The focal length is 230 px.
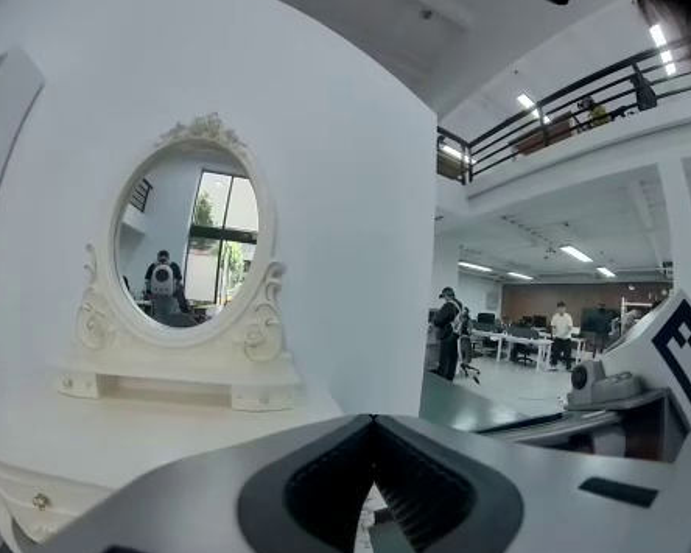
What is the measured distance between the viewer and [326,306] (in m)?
0.754

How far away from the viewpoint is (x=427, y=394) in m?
2.439

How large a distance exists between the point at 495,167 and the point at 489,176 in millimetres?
157

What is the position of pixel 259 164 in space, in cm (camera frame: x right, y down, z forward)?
(-26.6, -34.2, 67.9)

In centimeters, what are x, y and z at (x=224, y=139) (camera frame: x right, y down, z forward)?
(-36.9, -41.5, 63.7)

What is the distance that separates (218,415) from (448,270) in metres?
3.933

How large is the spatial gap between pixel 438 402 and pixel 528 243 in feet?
10.697

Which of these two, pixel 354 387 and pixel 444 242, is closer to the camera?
pixel 354 387

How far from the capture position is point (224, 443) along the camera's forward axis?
1.310 feet

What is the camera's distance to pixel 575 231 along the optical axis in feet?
9.564

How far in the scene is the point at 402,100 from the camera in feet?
2.963

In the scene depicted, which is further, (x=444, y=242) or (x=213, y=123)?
(x=444, y=242)

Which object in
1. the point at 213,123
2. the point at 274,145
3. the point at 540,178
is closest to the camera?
the point at 213,123

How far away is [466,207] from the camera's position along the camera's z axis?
3.177m

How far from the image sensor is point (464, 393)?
8.291 feet

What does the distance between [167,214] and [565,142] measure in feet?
10.298

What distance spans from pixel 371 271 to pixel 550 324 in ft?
18.133

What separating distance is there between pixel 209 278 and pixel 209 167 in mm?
342

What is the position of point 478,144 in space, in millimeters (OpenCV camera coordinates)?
(1916, -2036, 2953)

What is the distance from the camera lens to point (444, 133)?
312.4cm

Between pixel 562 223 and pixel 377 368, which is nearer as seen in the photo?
pixel 377 368

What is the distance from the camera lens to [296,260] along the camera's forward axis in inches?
28.81

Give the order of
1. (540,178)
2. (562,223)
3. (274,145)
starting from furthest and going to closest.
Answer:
1. (562,223)
2. (540,178)
3. (274,145)
